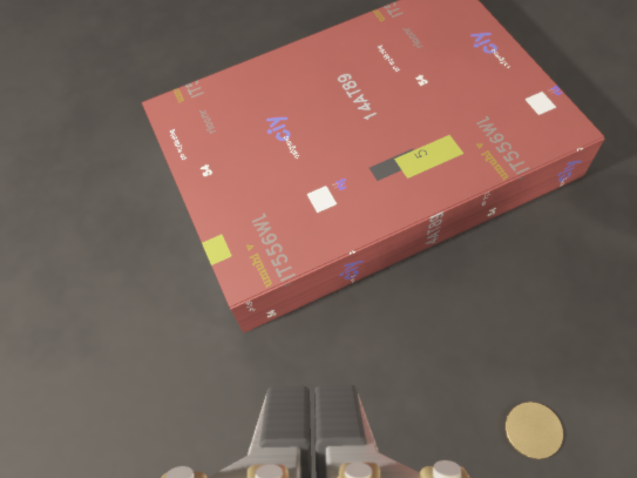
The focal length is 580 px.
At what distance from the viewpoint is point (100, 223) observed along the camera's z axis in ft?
1.147

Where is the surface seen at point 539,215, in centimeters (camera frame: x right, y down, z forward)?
(12.5, -1.3, 33.1)

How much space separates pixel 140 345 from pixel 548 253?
0.227m

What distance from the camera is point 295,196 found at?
1.009 ft

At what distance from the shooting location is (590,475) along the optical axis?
0.264m

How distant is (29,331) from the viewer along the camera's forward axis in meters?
0.318

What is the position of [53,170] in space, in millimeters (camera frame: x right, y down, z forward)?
(-169, -43, 372)

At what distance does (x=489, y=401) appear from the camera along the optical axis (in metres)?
0.283

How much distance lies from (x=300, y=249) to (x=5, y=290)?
177 millimetres

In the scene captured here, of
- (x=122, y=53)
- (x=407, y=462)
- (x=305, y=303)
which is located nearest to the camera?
(x=407, y=462)

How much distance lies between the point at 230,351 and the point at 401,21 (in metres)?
0.225

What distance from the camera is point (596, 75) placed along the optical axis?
37.7cm

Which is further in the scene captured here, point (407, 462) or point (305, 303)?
point (305, 303)

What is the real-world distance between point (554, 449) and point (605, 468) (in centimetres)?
2.4

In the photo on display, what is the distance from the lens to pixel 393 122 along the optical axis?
327mm

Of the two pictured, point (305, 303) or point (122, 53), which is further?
point (122, 53)

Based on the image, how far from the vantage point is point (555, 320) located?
0.987 ft
